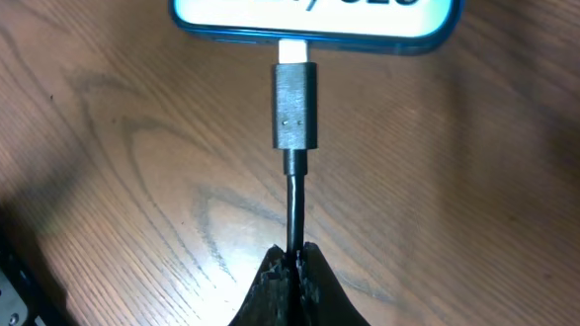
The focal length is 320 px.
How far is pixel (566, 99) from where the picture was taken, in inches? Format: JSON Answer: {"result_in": 9.2}
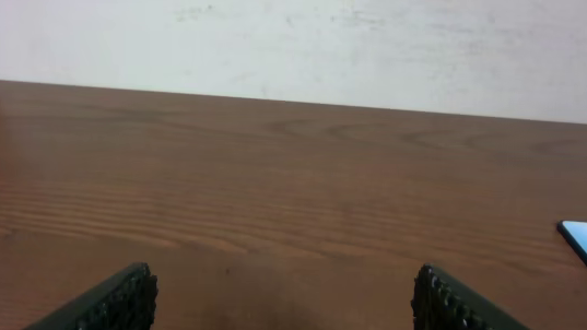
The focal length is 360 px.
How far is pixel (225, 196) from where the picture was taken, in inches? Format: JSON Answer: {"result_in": 14.9}
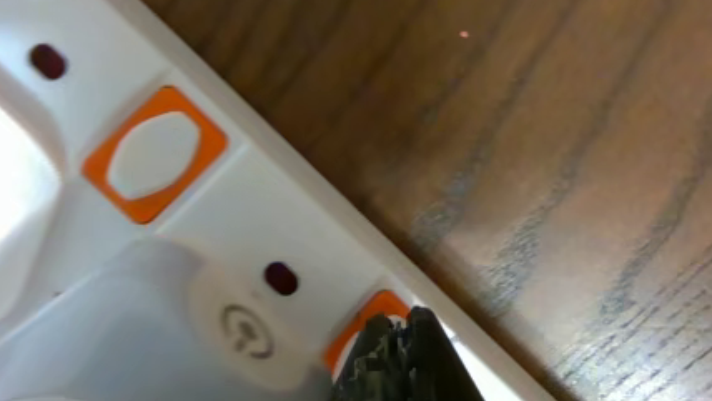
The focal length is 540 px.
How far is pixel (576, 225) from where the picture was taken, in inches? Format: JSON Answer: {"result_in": 4.5}
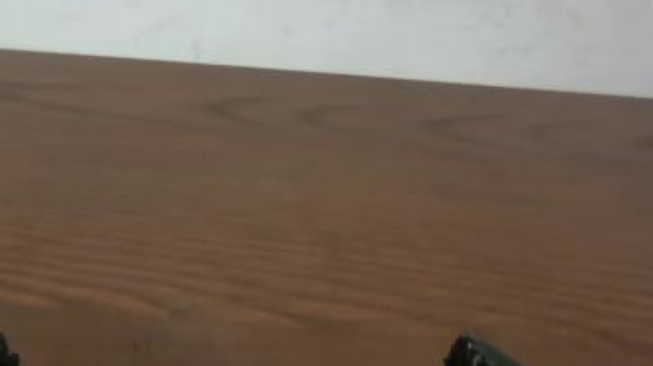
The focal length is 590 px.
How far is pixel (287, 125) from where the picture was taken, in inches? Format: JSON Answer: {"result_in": 19.8}
